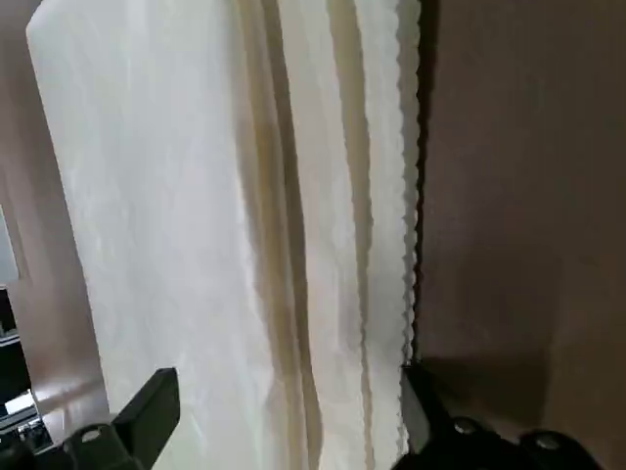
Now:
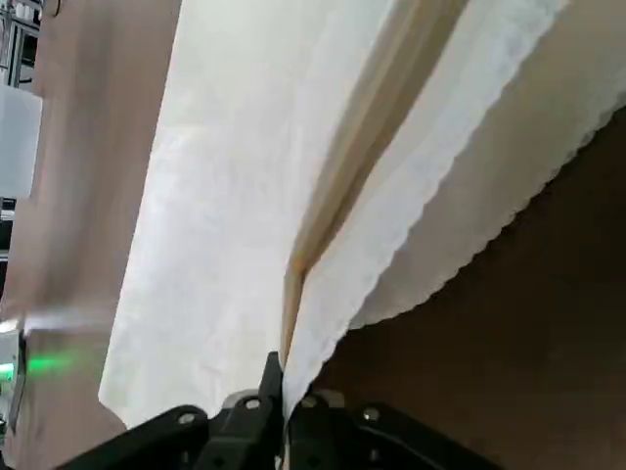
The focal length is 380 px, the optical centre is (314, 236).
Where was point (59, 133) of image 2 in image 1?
[25, 194]
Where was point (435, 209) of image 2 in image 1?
out of view
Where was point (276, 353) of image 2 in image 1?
moved
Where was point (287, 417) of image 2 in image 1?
on the gripper
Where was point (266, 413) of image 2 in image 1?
on the gripper
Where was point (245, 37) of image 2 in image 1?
out of view
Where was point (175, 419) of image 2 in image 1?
on the gripper
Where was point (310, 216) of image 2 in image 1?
out of view
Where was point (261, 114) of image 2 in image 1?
out of view
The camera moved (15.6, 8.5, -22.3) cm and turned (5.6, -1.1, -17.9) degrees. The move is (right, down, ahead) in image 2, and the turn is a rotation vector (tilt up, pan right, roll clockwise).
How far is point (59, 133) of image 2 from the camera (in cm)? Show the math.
Same point in image 1: (25, 194)
Lens distortion: small
Corrected for the turn = (25, 194) rotated by (-5.6, 1.1, 17.9) degrees = (61, 148)
Disparity in y = 148 - 133 = 15 px
Pixels from centre = 148 - 236 = -88 px
Depth = (focal length · move down - pixels from centre · move ahead) / disparity = (380 · 8.5 - (-88) · (-22.3)) / 15 = (3230 - 1962.4) / 15 = 1267.6 / 15 = 84.5 cm
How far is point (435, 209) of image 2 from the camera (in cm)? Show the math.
Same point in image 1: out of view, so can't triangulate
Depth by eye ≈ 16.3 cm
